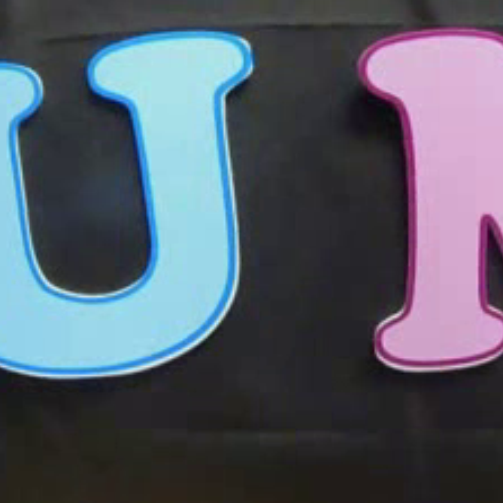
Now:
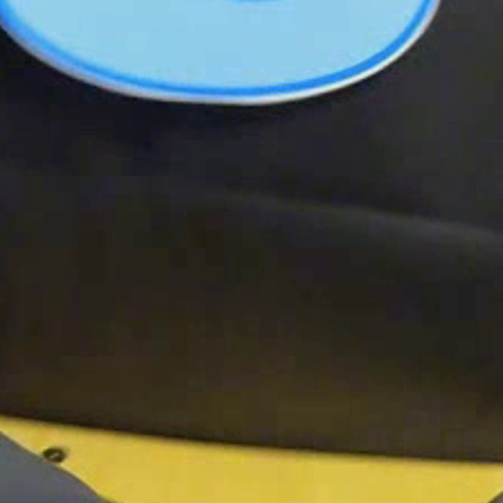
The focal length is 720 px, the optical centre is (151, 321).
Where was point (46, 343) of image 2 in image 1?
out of view
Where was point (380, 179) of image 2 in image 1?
[233, 404]
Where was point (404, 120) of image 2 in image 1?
[234, 368]
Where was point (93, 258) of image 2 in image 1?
[52, 473]
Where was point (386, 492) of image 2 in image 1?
out of view
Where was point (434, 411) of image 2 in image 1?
out of view
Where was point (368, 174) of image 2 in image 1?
[223, 402]
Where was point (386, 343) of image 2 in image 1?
out of view
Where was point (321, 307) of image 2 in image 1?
[220, 494]
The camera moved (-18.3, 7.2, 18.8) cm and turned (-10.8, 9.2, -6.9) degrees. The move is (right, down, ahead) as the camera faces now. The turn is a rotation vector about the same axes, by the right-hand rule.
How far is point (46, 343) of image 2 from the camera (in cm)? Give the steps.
Match in image 1: out of view, so can't triangulate
Depth ≈ 55.9 cm
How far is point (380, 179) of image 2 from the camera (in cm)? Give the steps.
Match in image 1: (233, 404)
Lens distortion: too large to triangulate
Depth ≈ 44.8 cm
